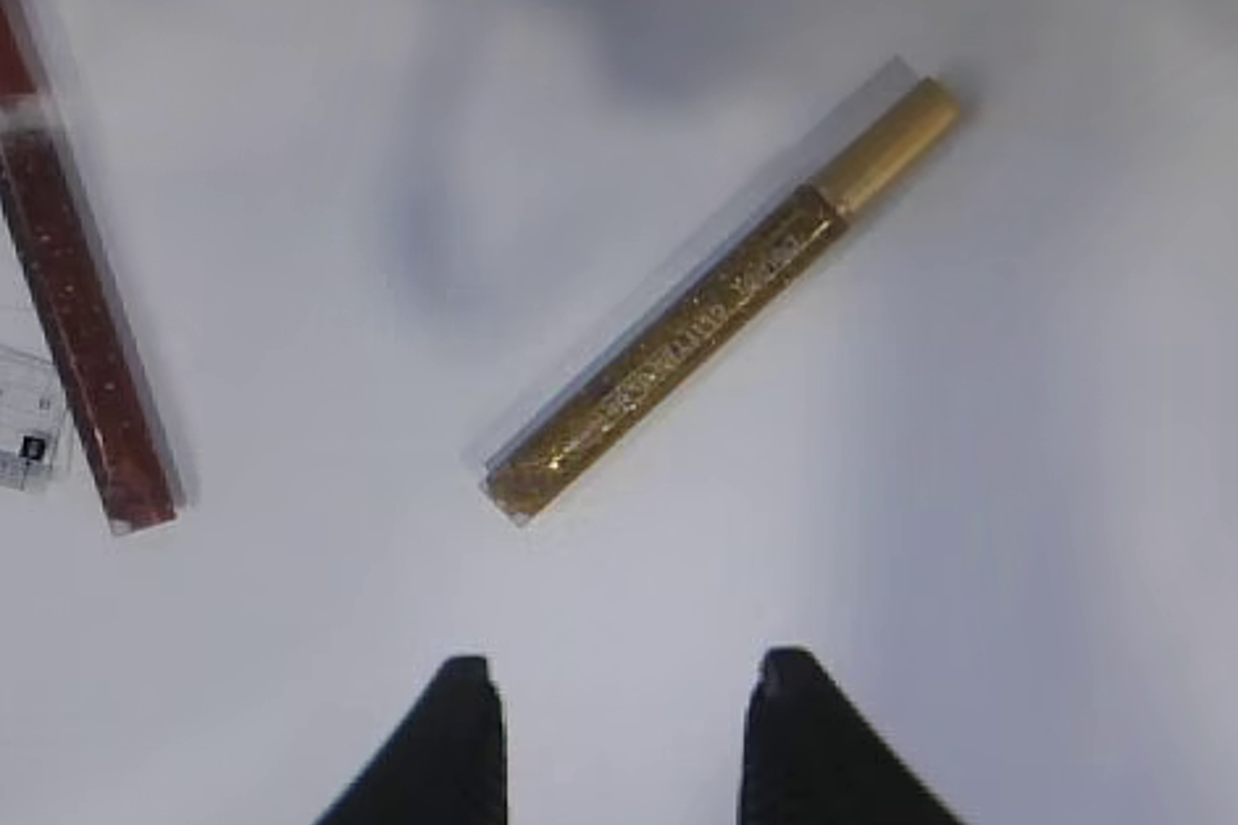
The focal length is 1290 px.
Query: If the red glitter glue pen at (11,114) were moved slightly rightward in the frame, would it get farther from the gold glitter glue pen at (813,219) in the image?
Result: No.
Query: In Hebrew reading order, which of the red glitter glue pen at (11,114) or the gold glitter glue pen at (813,219) would be read first?
Result: The gold glitter glue pen.
